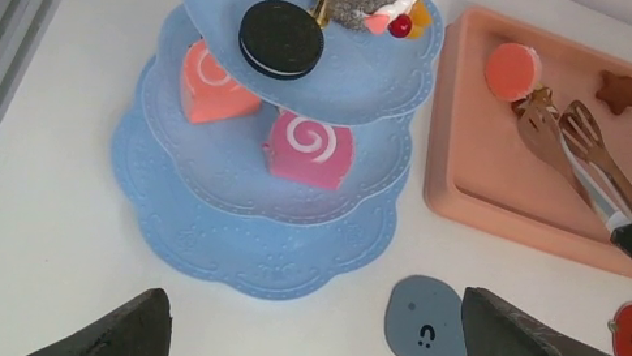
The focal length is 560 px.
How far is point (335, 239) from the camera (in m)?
0.504
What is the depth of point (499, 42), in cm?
60.4
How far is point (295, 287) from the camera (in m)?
0.473
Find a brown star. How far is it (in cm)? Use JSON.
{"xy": [617, 94], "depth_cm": 61.3}
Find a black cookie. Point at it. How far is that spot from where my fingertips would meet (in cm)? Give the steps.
Where the fingertips would meet: pixel (316, 301), depth ~ 14.9 cm
Black cookie: pixel (279, 30), depth ~ 30.2 cm
Ahead = object depth - fingertip depth = 30.2 - 14.9 = 15.3 cm
Right of the fingertips ~ -2.1 cm
Down from the fingertips ~ -12.8 cm
Straight-line distance = sqrt(ahead**2 + right**2 + down**2) = sqrt(15.3**2 + (-2.1)**2 + (-12.8)**2) = 20.1 cm
